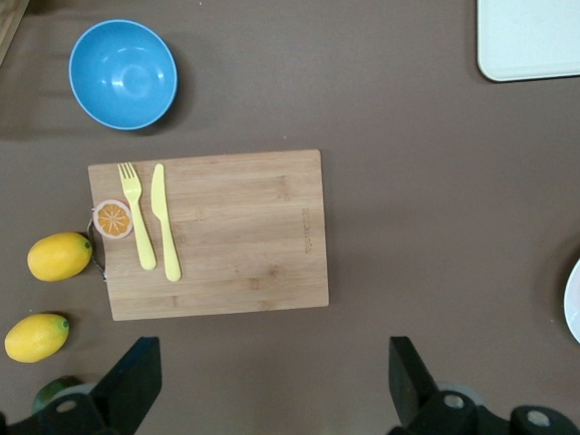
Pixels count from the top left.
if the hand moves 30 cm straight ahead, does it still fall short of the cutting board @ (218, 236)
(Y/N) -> Y.
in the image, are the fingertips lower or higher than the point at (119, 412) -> Higher.
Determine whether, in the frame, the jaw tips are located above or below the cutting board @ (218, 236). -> Below.
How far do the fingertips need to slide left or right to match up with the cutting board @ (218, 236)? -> 11.0 cm to the left.
